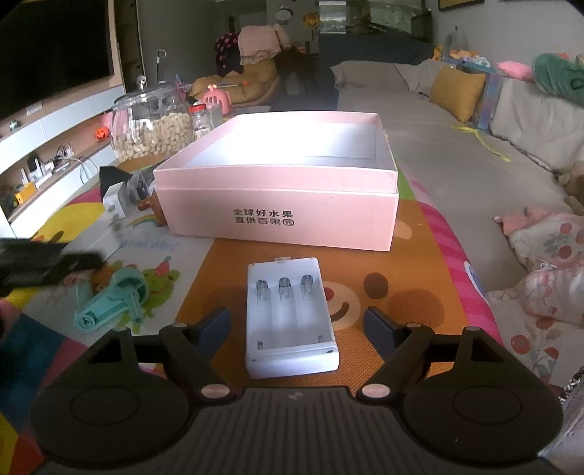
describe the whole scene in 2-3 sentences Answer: Black gripper parts reach in at the bottom of the frame, in front of a white battery charger on a colorful patterned surface. Behind the charger is an open pink box with Chinese text on its side, with a small teal object to the left and a clear jar of pale pieces further back. The background is a lived-in room with beige fabric-covered furniture, a yellowish cushion and some patterned cloth on the right.
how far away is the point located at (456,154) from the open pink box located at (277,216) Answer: 610 mm.
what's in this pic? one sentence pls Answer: A white battery charger and an open pink box with a white inside sit on a colorful patterned surface, with black gripper parts in the foreground and a cluttered room behind.
